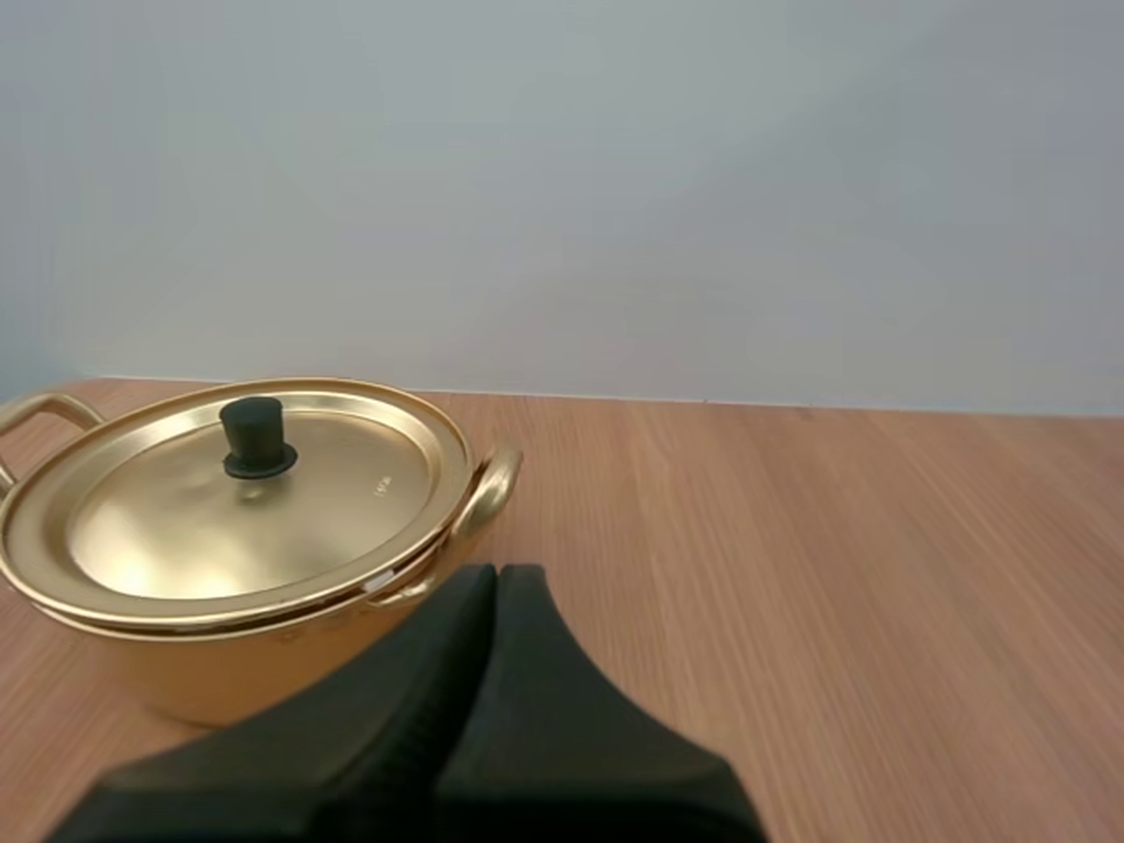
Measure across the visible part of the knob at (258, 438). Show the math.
Actual size ≈ 3.2 cm
Endpoints: (255, 396), (262, 479)
Apparent size = sqrt((262 - 255)^2 + (479 - 396)^2) = 83 px
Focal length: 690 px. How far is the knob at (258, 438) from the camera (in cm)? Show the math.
Distance = focal length * actual size / apparent size = 690 * 3.2 / 83 = 26.6 cm
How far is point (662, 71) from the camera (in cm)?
40.0
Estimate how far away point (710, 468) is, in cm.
43.4
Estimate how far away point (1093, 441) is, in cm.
49.3
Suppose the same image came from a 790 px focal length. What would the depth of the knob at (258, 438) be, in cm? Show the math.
Distance = focal length * actual size / apparent size = 790 * 3.2 / 83 = 30.5 cm
